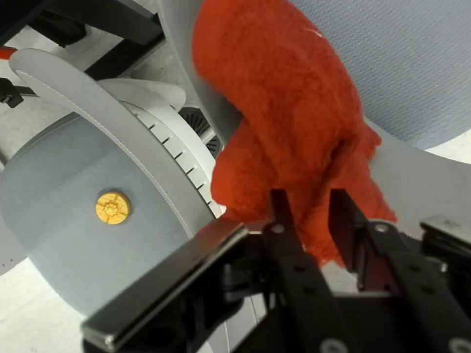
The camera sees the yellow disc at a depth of 78 cm.
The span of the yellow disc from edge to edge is 7 cm.
